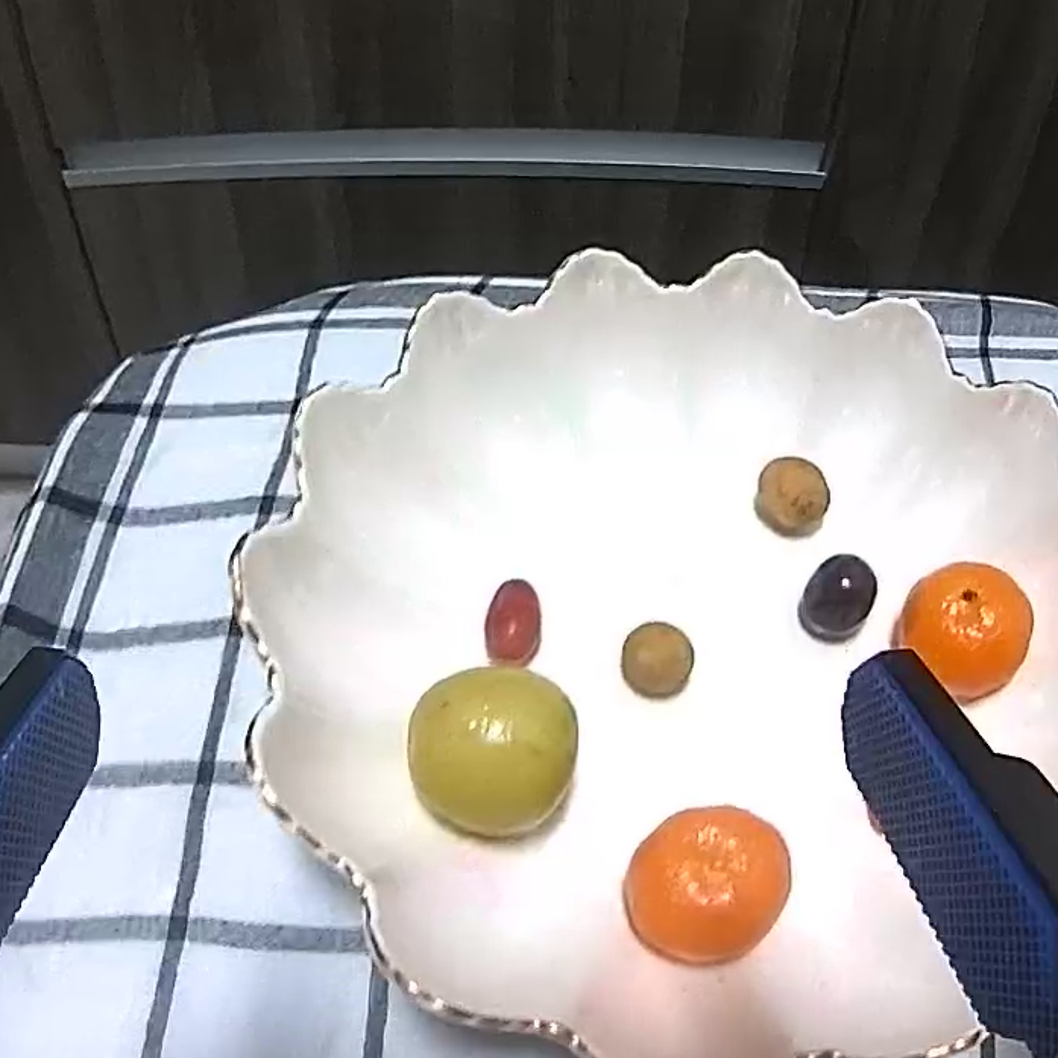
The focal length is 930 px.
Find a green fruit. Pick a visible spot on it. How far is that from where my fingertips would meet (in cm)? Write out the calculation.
Where the fingertips would meet: at (470, 642), depth ≈ 13.1 cm
Green fruit: at (491, 753), depth ≈ 23.0 cm
Forward = object depth - fingertip depth = 23.0 - 13.1 = 9.9 cm
Right of the fingertips ≈ 0.5 cm
Down from the fingertips ≈ 5.7 cm
Straight-line distance = √(forward² + right² + down²) = √(9.9² + 0.5² + 5.7²) = 11.4 cm
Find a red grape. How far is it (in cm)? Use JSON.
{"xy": [513, 620], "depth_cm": 29.1}
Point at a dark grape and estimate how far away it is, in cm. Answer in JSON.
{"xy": [835, 597], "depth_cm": 28.7}
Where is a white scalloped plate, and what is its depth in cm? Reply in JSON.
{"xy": [642, 358], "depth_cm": 34.9}
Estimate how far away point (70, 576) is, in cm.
31.9
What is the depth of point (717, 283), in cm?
34.5
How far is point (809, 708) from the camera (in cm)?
28.0
